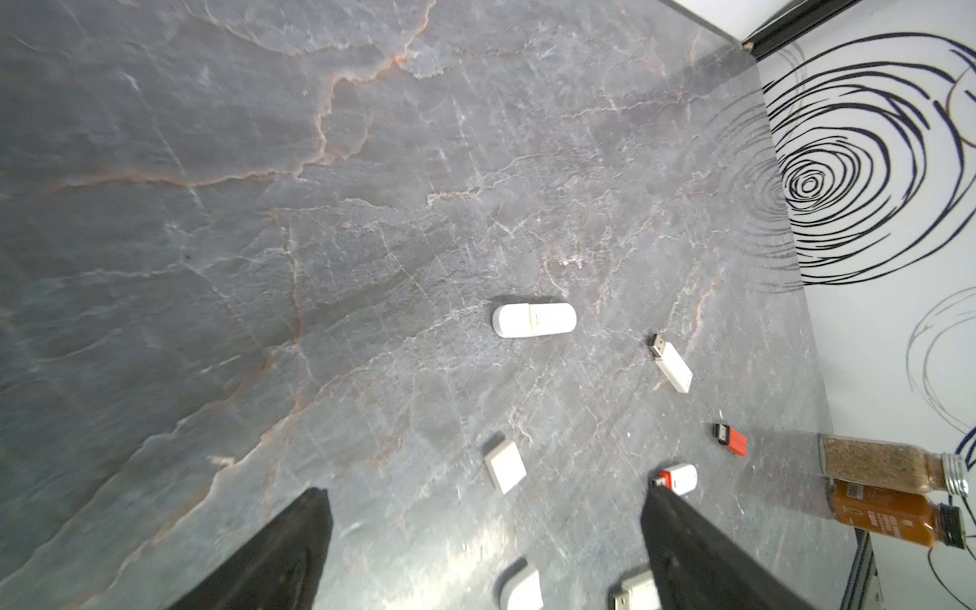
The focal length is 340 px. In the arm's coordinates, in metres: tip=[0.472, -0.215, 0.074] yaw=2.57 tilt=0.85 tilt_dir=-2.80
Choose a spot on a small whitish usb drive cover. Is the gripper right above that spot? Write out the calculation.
Small whitish usb drive cover: at (669, 361)
Spot straight below the gripper: (398, 455)
Error right in the picture: about 0.213 m
Error up in the picture: about 0.039 m
Picture right, in the arm's axes = (cos(yaw), sin(yaw)) = (cos(2.57), sin(2.57)) = (-0.841, 0.541)
Picture up, in the arm's axes = (-sin(yaw), cos(yaw)) = (-0.541, -0.841)
Move = error right * picture right + error up * picture up = 0.213 * (-0.841, 0.541) + 0.039 * (-0.541, -0.841) = (-0.200, 0.082) m
Goal = tip + move = (0.472, -0.215) + (-0.200, 0.082) = (0.272, -0.133) m
Length of the move = sqrt((-0.200)^2 + 0.082^2) = 0.216 m
Lined up (within 0.02 m)? 0.216 >= 0.02, so no
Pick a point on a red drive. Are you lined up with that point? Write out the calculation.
Red drive: at (730, 437)
Spot straight below the gripper: (398, 455)
Error right in the picture: about 0.304 m
Error up in the picture: about -0.023 m, ignoring height (the point only appears above the landing spot because of the viewpoint)
Picture right, in the arm's axes = (cos(yaw), sin(yaw)) = (cos(2.57), sin(2.57)) = (-0.841, 0.541)
Picture up, in the arm's axes = (-sin(yaw), cos(yaw)) = (-0.541, -0.841)
Move = error right * picture right + error up * picture up = 0.304 * (-0.841, 0.541) + (-0.023) * (-0.541, -0.841) = (-0.243, 0.184) m
Goal = tip + move = (0.472, -0.215) + (-0.243, 0.184) = (0.229, -0.031) m
Length of the move = sqrt((-0.243)^2 + 0.184^2) = 0.305 m
Lined up (within 0.02 m)? 0.305 >= 0.02, so no
